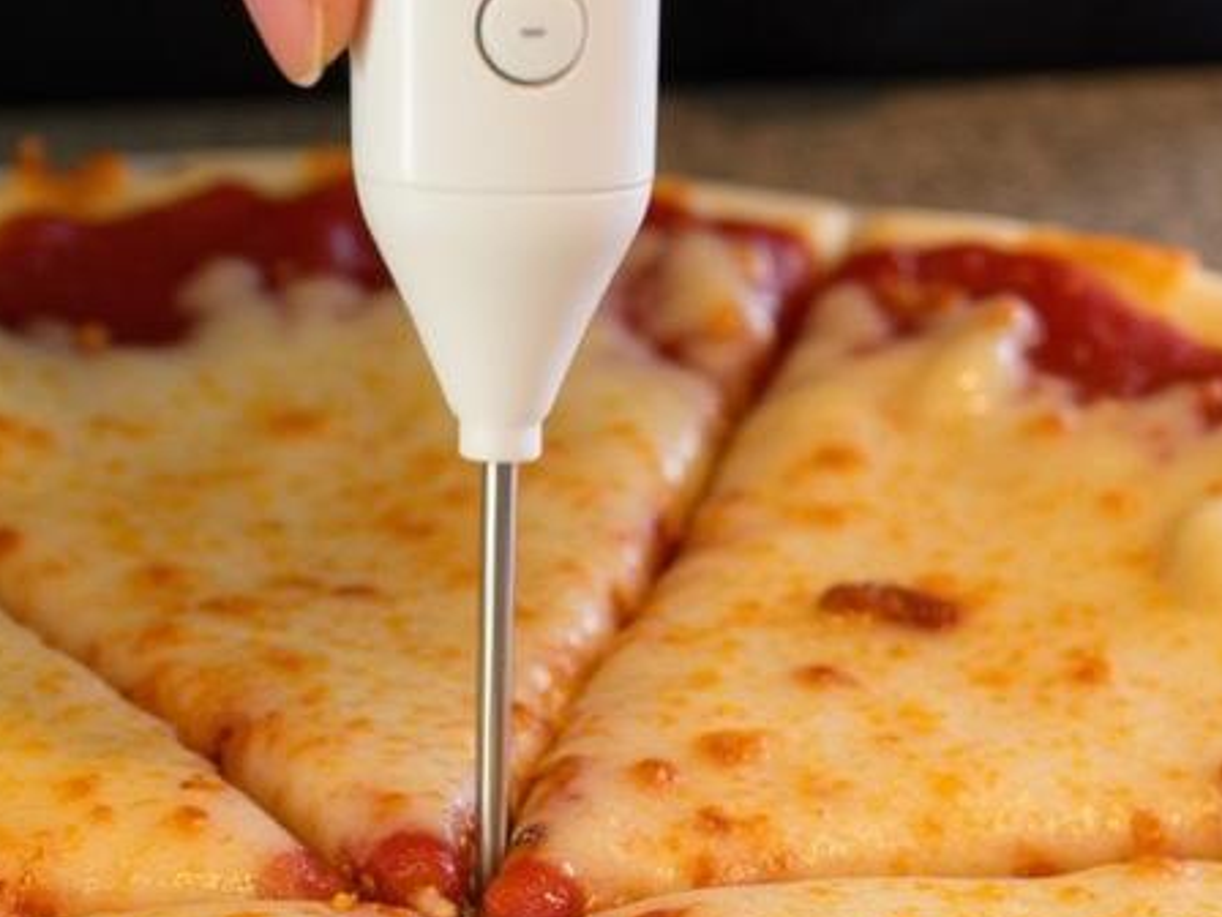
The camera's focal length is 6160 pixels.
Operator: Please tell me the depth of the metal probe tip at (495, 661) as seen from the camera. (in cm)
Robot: 67.6 centimeters
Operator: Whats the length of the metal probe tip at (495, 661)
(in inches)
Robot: 1.9 inches
